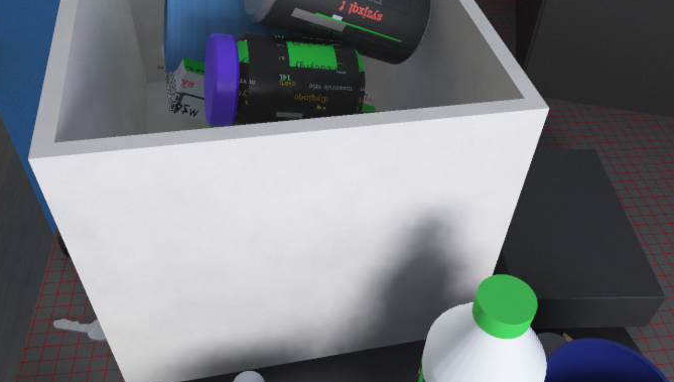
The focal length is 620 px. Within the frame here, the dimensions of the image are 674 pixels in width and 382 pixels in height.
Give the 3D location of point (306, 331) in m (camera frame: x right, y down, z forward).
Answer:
(-0.021, 0.099, 0.438)

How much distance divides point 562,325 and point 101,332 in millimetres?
357

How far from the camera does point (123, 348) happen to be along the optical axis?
1.338 ft

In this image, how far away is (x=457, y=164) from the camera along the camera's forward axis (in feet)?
1.143

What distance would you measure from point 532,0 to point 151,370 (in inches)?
22.25

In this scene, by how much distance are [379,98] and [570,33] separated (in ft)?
0.705

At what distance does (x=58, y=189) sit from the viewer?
30.6cm

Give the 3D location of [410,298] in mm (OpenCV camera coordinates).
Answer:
(52, 76, 436)

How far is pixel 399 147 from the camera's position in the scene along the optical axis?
33.0cm

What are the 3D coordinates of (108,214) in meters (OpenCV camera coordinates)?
(-0.116, 0.012, 0.323)

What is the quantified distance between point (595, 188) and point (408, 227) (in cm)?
25.3

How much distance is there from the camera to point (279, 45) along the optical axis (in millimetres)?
387

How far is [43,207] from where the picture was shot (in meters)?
1.534

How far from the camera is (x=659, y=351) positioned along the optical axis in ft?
1.567

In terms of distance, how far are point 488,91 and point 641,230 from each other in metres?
0.284

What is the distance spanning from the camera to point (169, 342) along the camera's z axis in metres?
0.413

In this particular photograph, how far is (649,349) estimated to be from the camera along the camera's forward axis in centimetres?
47.9
